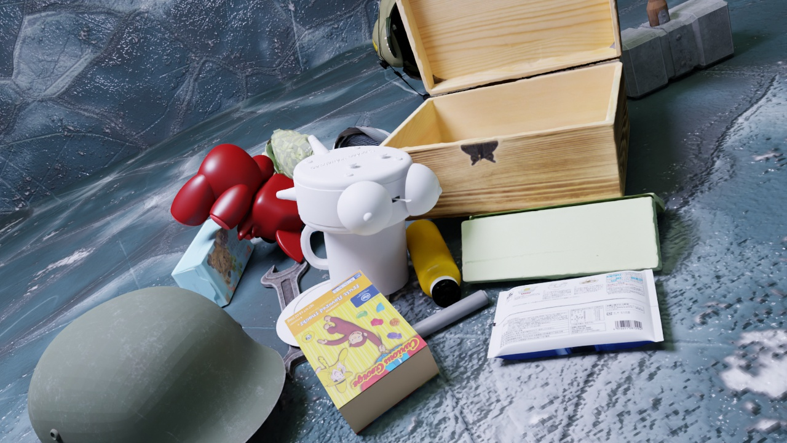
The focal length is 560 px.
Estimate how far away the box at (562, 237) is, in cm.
56.3
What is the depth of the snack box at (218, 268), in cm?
84.3
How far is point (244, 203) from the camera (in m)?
0.766
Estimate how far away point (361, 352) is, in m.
0.495
